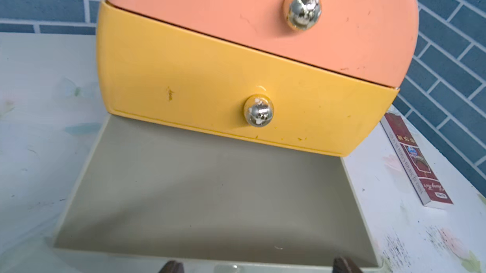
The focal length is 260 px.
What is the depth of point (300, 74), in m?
0.168
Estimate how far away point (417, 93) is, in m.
0.618
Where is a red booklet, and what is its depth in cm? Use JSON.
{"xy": [426, 183], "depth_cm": 42.8}
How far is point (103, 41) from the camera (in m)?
0.149
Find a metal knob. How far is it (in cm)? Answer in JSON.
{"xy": [302, 6], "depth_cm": 13.3}
